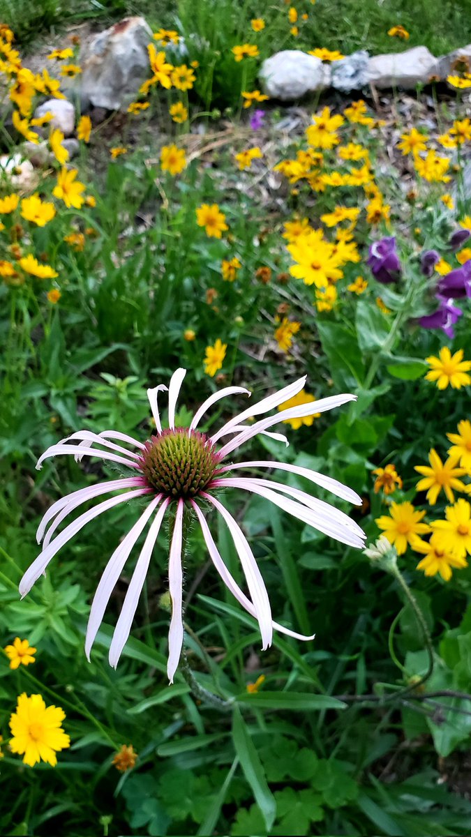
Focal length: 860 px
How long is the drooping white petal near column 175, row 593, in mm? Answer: I make the drooping white petal near column 175, row 593 about 52 mm.
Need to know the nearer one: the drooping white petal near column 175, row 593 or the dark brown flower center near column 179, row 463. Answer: The drooping white petal is closest.
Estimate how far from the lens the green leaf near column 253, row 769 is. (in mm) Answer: It's about 339 mm away.
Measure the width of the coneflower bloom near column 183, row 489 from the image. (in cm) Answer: About 9 cm.
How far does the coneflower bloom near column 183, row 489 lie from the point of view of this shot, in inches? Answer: Depth: 11 in.
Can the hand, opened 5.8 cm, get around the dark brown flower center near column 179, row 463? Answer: yes
